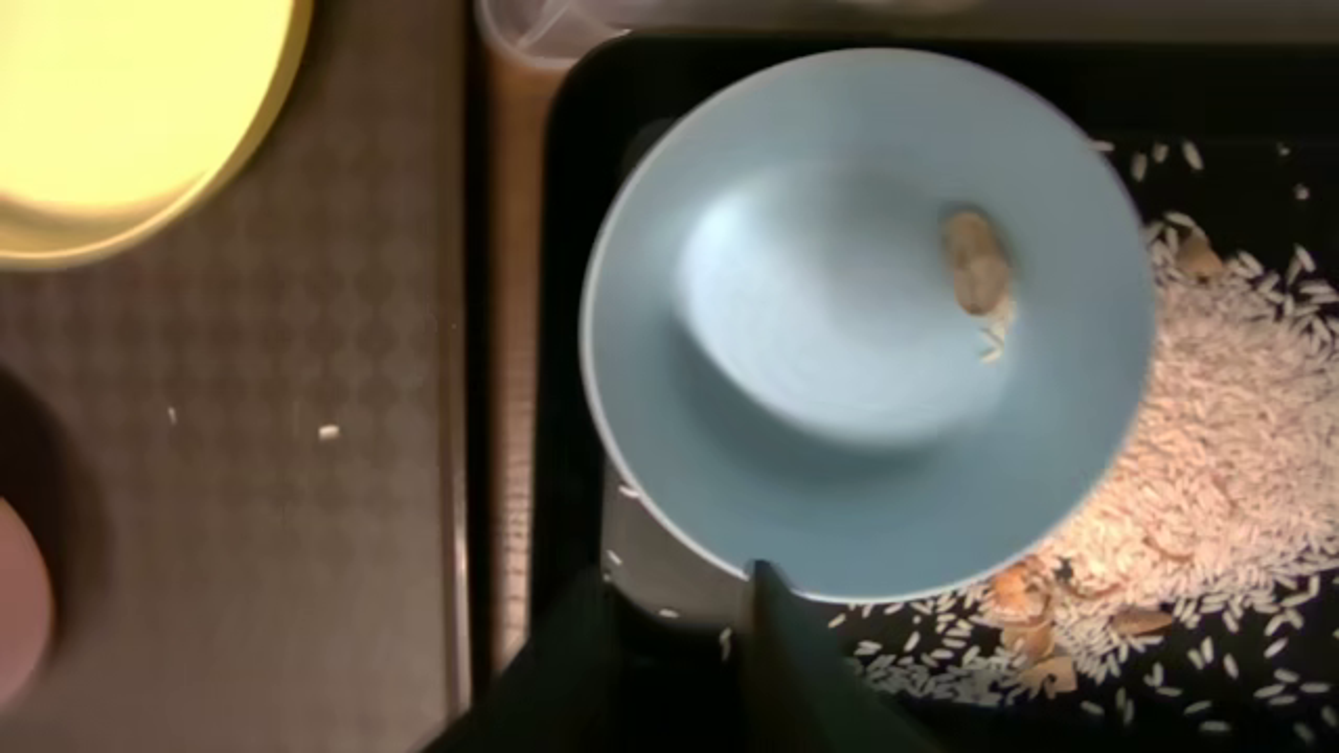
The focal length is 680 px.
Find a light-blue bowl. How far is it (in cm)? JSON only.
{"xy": [844, 452], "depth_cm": 19.3}
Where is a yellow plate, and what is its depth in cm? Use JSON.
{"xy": [147, 82], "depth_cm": 20.3}
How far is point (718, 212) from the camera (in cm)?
18.8
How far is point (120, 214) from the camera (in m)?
0.21
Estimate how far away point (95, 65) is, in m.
0.20
